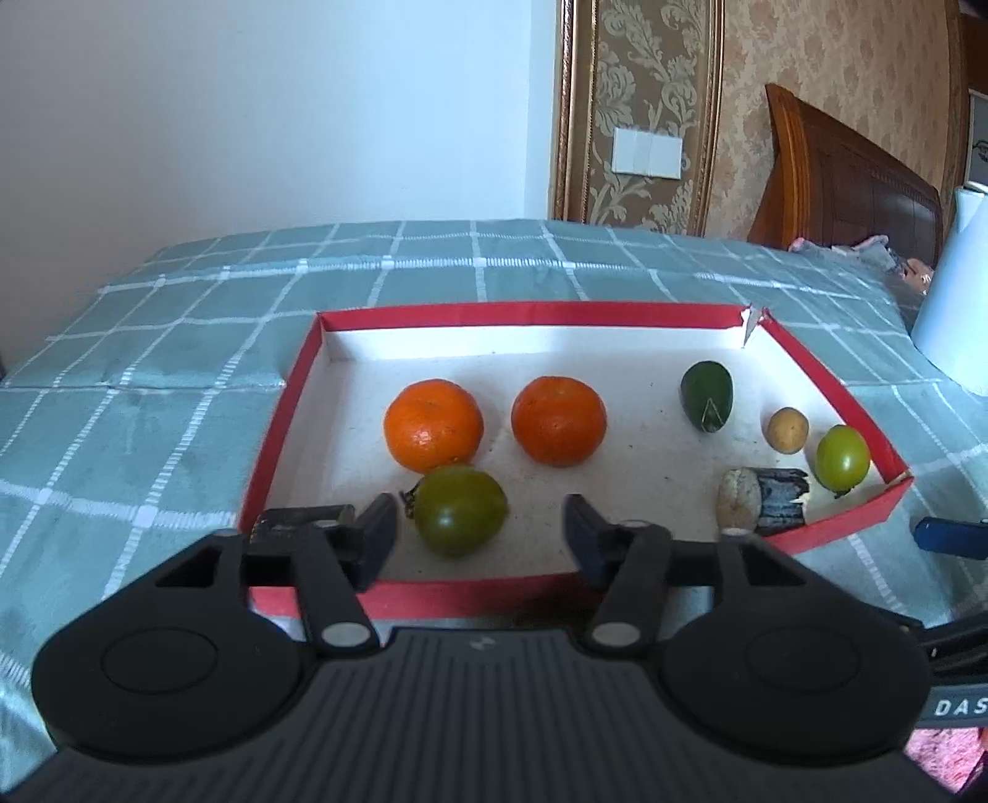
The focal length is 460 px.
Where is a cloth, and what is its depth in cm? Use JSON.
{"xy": [131, 427], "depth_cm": 22.2}
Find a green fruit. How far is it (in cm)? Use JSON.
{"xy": [704, 388], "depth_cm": 23.0}
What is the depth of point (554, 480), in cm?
20.6
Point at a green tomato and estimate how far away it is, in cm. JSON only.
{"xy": [461, 506], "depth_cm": 15.7}
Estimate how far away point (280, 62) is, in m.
0.558
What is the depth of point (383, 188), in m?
0.743
